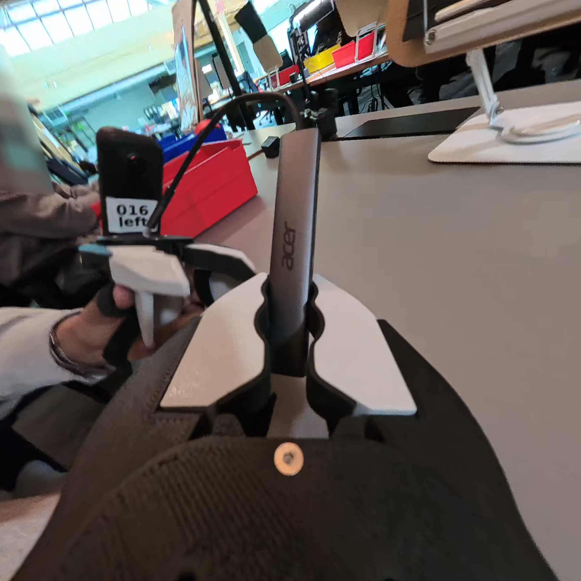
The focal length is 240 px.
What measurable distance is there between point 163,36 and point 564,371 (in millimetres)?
7291

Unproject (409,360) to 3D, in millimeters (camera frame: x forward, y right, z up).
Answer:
(79, 38, -23)

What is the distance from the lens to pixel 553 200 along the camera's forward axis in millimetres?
233

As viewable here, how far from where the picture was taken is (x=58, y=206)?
30.13 inches

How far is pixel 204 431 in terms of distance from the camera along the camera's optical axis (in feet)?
0.207

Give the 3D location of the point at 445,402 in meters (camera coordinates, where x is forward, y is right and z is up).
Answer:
(0.067, 0.042, -0.030)

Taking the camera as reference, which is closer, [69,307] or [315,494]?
[315,494]

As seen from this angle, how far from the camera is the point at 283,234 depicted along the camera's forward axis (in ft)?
0.395

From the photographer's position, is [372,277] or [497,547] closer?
[497,547]

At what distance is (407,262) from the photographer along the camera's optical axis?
24.2 cm

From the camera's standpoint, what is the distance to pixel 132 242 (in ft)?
0.598

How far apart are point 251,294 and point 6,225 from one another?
105.0 cm

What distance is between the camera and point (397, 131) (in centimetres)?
49.8

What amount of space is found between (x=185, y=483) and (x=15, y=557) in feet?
0.776

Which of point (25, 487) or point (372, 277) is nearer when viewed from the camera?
point (372, 277)

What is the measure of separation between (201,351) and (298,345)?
0.048m

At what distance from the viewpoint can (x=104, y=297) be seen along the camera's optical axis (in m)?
0.164

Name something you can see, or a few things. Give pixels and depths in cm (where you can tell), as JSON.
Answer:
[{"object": "grey table", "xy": [440, 251], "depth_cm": 23.7}, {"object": "slim grey hub", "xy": [293, 239], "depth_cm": 11.8}, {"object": "red bin", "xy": [214, 188], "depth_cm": 44.5}, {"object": "black cable", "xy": [251, 100]}]
